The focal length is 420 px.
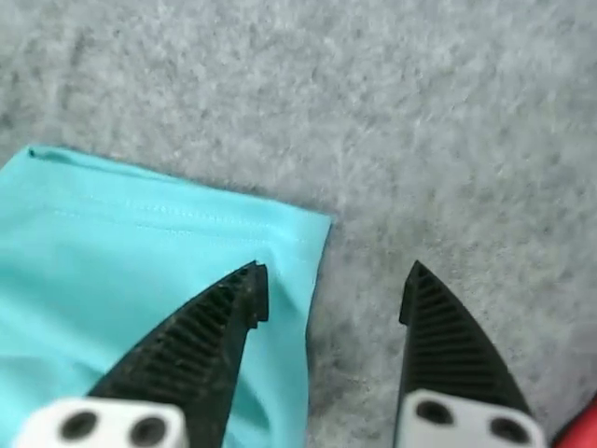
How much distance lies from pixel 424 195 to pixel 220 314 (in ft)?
0.272

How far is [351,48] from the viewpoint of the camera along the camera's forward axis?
132mm

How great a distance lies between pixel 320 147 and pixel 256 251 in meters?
0.044

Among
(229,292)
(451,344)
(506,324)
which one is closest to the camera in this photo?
(451,344)

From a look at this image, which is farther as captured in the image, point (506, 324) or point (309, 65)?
point (506, 324)

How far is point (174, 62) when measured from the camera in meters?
0.134

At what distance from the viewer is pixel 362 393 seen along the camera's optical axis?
0.177m

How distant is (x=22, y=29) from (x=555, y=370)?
229 mm

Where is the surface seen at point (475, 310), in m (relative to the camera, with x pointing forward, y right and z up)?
(0.163, 0.070, -0.035)

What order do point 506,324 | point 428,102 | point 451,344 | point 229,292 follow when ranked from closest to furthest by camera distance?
1. point 451,344
2. point 229,292
3. point 428,102
4. point 506,324

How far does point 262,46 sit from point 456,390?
0.108 metres

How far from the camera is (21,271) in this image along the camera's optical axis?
14.5 cm

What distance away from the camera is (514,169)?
0.145m

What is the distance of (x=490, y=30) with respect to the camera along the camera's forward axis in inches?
5.15

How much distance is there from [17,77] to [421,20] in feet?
0.423

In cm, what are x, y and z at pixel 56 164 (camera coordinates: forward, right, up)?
(14.5, -8.1, 1.8)

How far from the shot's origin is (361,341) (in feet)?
0.552

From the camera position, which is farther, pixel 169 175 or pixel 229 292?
pixel 169 175

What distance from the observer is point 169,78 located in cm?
13.6

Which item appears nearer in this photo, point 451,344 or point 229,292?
point 451,344

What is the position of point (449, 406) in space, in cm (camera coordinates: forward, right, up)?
(7.6, 2.8, -3.4)

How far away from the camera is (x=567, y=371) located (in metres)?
0.172

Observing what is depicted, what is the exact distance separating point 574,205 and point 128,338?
0.528ft
